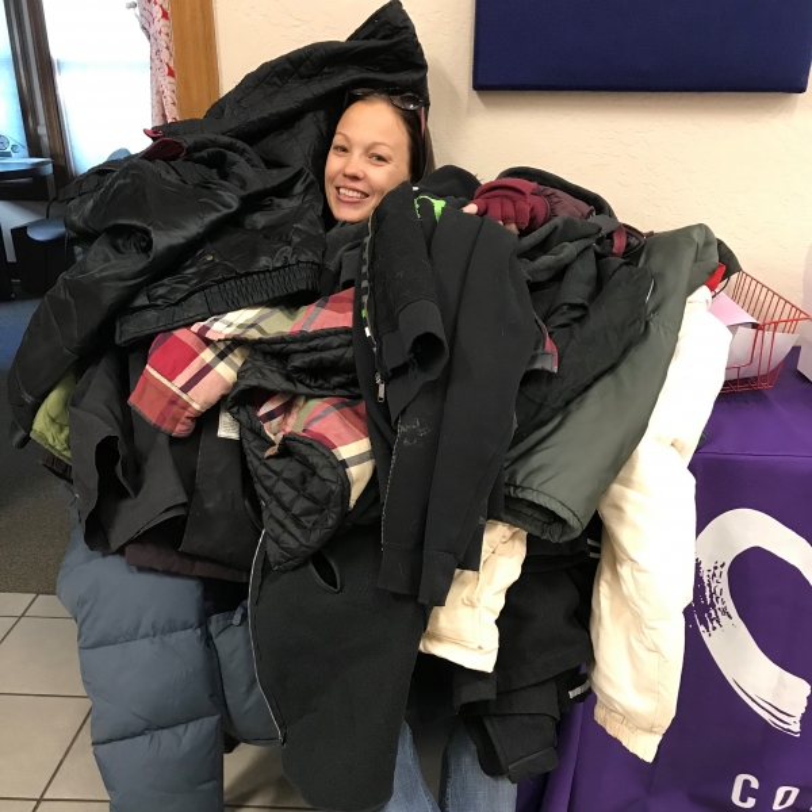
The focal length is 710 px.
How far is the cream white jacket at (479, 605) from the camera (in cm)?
79.2
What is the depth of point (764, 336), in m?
1.27
